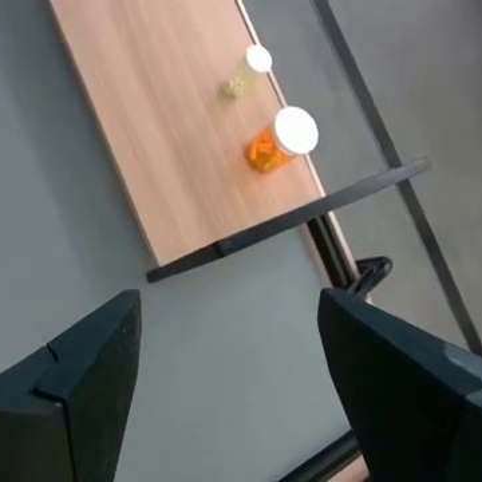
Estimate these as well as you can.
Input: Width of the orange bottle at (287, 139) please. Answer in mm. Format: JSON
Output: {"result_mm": 37}
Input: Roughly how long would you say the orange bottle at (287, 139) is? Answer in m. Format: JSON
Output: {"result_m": 0.071}
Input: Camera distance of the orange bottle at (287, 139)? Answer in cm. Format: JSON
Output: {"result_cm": 38.3}
